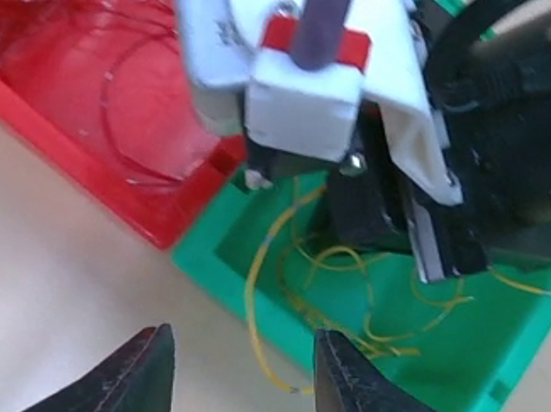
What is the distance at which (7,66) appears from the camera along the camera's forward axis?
0.279 meters

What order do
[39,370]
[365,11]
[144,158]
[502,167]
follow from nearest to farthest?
[365,11] < [502,167] < [39,370] < [144,158]

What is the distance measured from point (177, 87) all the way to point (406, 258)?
128 mm

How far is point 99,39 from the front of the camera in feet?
0.953

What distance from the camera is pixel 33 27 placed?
11.19 inches

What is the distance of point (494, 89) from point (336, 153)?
7.3 centimetres

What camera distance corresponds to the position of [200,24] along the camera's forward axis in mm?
127

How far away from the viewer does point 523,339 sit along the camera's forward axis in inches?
9.16

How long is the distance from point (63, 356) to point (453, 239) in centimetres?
17.0

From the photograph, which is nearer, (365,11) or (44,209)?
(365,11)

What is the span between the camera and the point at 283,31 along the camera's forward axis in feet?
0.378

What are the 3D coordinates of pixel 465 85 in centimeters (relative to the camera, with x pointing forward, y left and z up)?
(17.8, -5.0, 3.1)

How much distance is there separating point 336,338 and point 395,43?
0.057 metres

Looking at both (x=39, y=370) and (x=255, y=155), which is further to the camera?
(x=39, y=370)

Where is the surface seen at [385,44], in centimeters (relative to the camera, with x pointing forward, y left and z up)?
(12.6, -2.0, 3.0)

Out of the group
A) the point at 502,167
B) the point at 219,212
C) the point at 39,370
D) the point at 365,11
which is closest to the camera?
the point at 365,11

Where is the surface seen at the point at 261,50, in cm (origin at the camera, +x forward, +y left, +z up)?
(11.3, 0.2, 2.6)

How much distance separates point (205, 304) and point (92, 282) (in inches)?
1.89

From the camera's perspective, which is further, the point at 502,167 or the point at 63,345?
the point at 63,345

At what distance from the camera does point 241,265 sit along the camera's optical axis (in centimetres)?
27.9

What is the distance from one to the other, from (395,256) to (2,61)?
189mm

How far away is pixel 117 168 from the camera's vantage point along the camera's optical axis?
0.282m

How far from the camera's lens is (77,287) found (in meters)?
0.270
